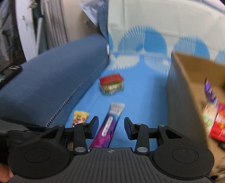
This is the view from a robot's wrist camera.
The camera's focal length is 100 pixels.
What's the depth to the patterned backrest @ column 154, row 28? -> About 450 mm.
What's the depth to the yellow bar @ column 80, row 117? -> About 237 mm.
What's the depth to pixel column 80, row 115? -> About 241 mm.
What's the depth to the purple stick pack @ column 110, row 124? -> About 237 mm.
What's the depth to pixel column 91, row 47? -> About 406 mm.
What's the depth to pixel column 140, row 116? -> About 259 mm.
